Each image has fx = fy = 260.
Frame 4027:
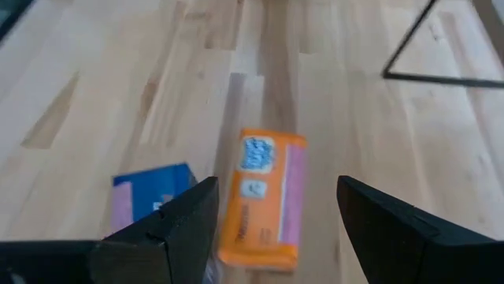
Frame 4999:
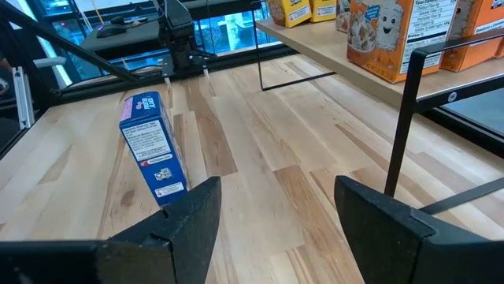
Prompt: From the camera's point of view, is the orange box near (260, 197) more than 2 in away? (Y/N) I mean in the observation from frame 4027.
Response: Y

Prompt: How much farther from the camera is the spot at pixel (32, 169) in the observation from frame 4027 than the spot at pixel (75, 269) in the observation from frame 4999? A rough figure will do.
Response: 9 in

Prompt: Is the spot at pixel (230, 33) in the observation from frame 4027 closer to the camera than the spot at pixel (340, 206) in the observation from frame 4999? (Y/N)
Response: N

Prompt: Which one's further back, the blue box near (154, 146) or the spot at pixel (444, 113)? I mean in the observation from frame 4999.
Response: The spot at pixel (444, 113)

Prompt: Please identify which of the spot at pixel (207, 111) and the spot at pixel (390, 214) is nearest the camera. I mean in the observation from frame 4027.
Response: The spot at pixel (390, 214)

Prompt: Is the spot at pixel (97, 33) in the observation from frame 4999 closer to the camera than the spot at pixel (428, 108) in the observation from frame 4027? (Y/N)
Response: N

